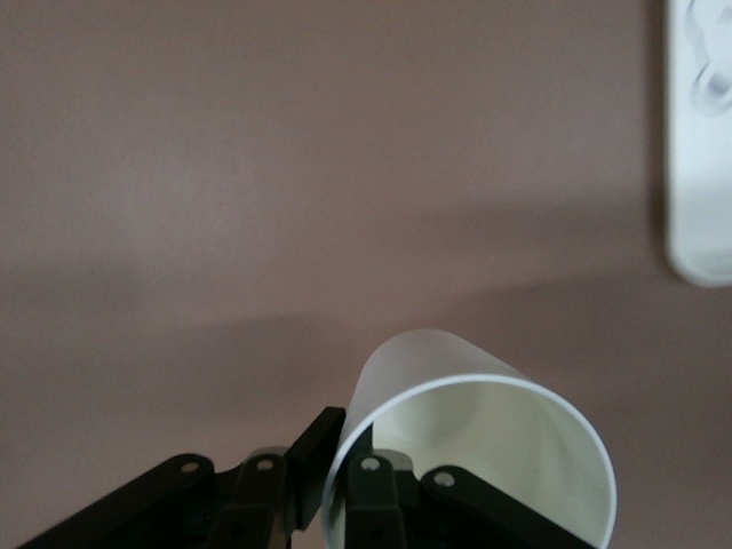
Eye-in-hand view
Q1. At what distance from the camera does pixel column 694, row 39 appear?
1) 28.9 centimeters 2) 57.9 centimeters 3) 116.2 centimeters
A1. 1) 28.9 centimeters

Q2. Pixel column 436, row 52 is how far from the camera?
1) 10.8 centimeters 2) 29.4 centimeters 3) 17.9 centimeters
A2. 2) 29.4 centimeters

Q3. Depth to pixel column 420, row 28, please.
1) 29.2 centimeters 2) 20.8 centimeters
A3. 1) 29.2 centimeters

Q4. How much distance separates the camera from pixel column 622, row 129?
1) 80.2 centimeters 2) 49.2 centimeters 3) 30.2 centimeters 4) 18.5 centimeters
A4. 3) 30.2 centimeters

